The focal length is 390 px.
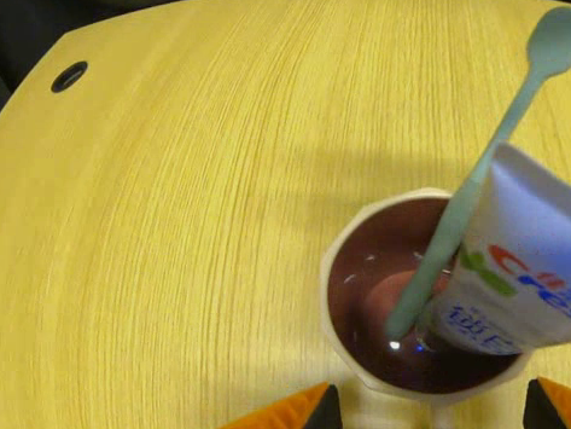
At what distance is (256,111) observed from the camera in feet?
0.95

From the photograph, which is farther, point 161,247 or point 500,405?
point 161,247

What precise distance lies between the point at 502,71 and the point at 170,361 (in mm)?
341

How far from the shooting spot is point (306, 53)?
316 millimetres

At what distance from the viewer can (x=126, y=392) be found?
21.5 cm

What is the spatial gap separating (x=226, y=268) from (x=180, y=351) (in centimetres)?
6.4

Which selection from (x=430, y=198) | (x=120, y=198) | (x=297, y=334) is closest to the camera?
(x=430, y=198)

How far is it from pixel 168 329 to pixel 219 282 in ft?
0.16

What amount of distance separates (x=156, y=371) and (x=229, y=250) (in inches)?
3.90

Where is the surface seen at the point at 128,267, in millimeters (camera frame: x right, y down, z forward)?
(-113, 38, 253)

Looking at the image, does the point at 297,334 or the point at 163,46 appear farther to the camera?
the point at 163,46

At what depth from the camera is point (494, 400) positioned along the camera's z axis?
0.16 metres

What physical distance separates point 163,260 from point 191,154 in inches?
3.56

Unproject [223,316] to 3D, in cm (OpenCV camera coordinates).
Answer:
(-3.9, 6.5, 22.1)

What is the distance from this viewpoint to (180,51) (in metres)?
0.37

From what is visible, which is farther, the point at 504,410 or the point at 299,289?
the point at 299,289

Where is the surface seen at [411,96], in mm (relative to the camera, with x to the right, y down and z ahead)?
(88, -103, 268)

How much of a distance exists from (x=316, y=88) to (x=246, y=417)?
0.26 meters

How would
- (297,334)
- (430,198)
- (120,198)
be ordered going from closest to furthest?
(430,198)
(297,334)
(120,198)

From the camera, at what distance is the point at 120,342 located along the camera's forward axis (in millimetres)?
231

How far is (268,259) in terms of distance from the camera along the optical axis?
230 mm

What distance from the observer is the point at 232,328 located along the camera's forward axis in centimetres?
21.6

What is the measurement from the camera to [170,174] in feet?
0.92
